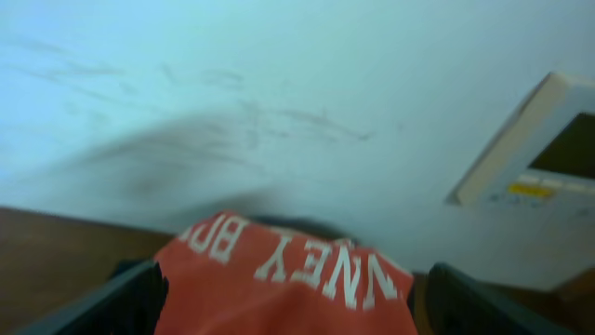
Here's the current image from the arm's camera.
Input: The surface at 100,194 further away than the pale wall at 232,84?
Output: Yes
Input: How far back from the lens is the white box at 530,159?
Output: ~22.7 centimeters
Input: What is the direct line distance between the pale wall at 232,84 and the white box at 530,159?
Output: ~23.0 centimeters
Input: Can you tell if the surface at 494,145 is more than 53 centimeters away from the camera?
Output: No
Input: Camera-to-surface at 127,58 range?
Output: ~20.6 centimeters
